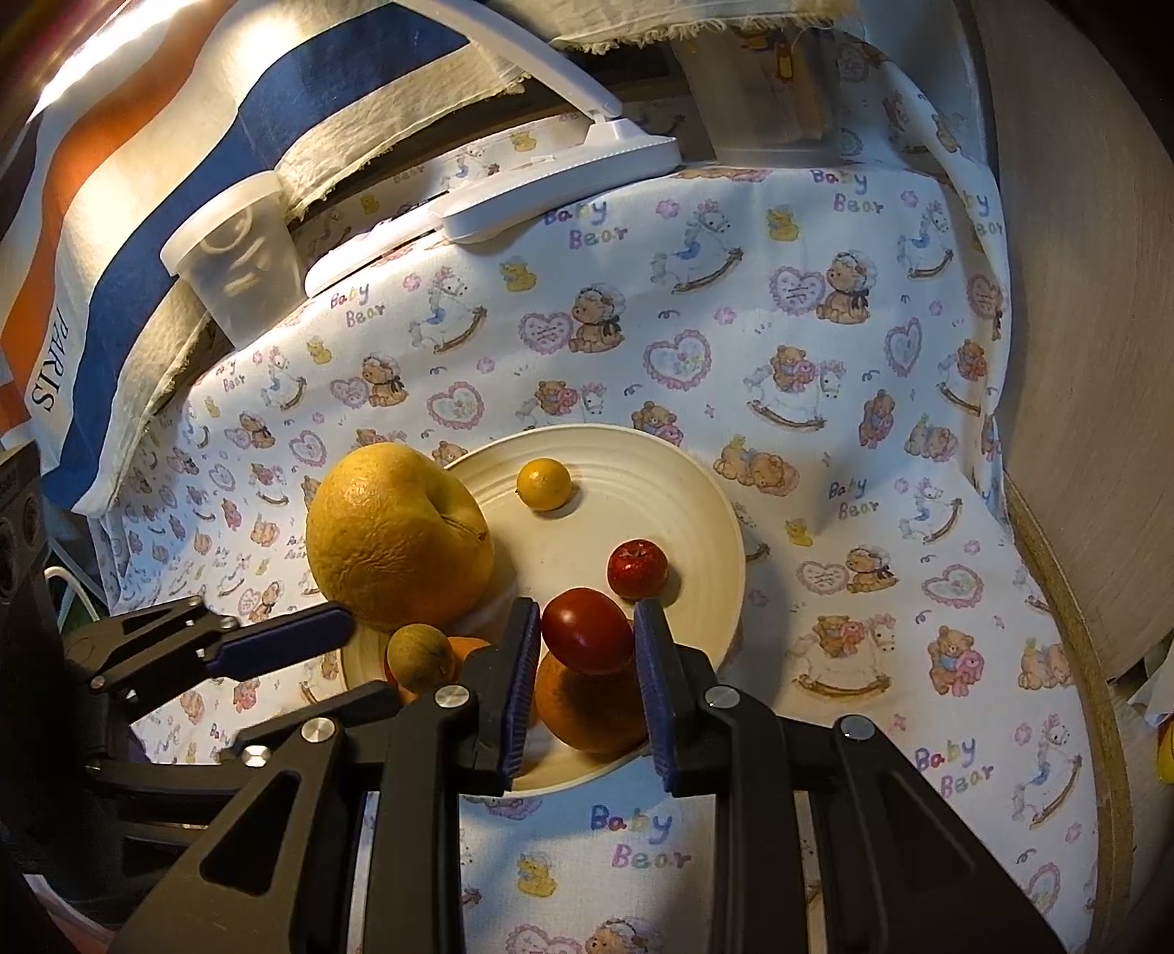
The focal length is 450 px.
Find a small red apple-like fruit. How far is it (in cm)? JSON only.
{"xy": [636, 569], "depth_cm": 18.4}
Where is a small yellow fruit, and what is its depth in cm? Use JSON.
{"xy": [543, 483], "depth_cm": 23.2}
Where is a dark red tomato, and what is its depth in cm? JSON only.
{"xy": [587, 630], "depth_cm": 11.5}
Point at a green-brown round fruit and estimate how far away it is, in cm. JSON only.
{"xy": [420, 657], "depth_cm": 12.9}
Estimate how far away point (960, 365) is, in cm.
19.1
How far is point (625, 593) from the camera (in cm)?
18.7
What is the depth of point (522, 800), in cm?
14.4
